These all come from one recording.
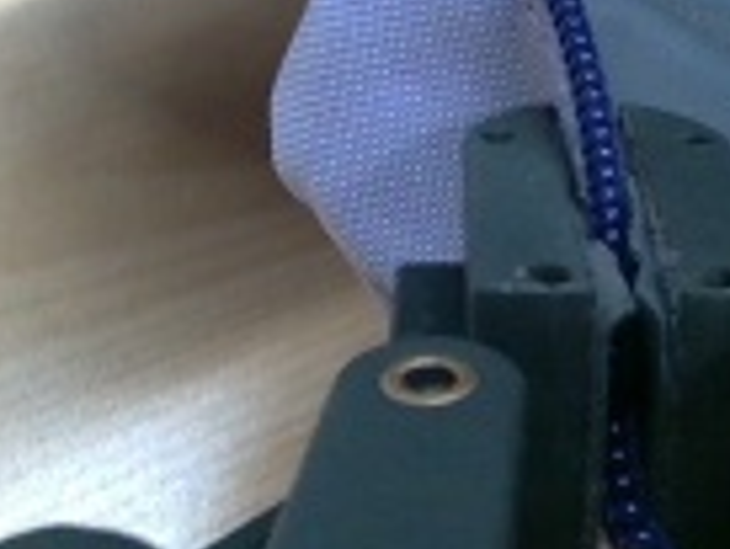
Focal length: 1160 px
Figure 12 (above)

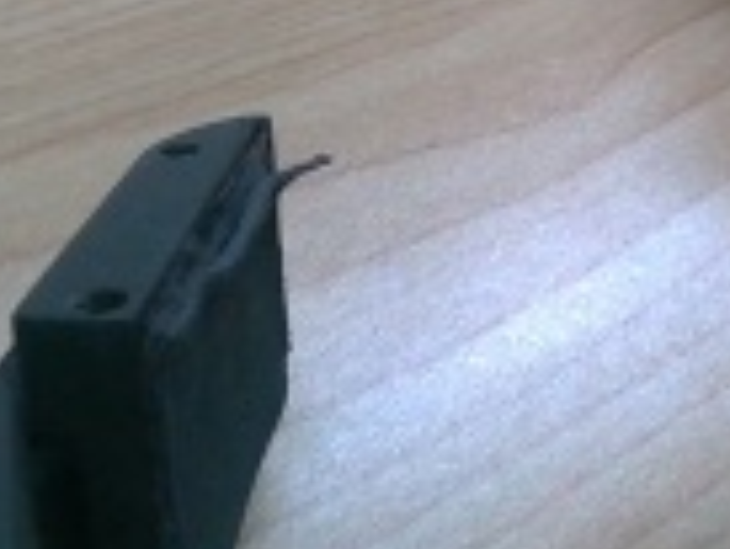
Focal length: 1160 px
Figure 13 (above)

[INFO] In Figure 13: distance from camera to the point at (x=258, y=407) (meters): 0.10
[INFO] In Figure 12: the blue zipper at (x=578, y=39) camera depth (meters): 0.11
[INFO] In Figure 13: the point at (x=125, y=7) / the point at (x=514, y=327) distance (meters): 0.06
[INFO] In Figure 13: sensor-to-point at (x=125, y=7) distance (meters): 0.15
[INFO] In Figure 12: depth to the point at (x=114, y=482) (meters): 0.17
